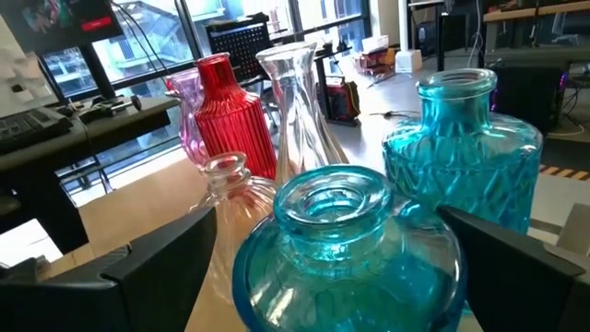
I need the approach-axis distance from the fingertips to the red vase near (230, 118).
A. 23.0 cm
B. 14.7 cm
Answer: B. 14.7 cm
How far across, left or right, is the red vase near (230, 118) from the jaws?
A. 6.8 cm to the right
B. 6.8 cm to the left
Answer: B. 6.8 cm to the left
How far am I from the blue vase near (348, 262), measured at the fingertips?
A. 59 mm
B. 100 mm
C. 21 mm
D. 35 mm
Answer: D. 35 mm
